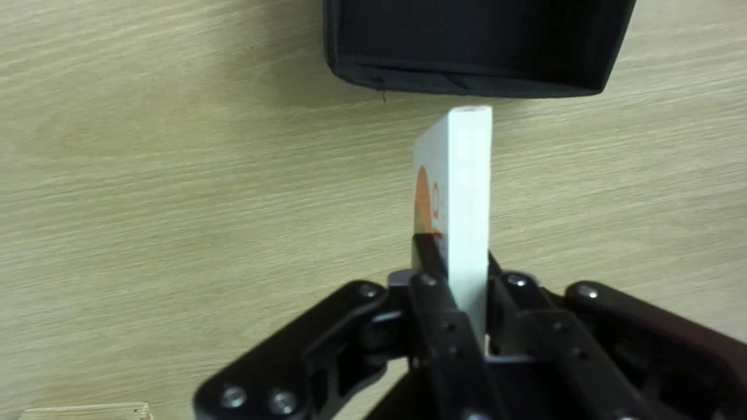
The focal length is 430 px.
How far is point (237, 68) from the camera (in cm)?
28.8
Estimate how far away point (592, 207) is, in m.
0.360
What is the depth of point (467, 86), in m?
0.286
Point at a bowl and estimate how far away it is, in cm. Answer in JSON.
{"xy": [473, 41], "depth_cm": 29.2}
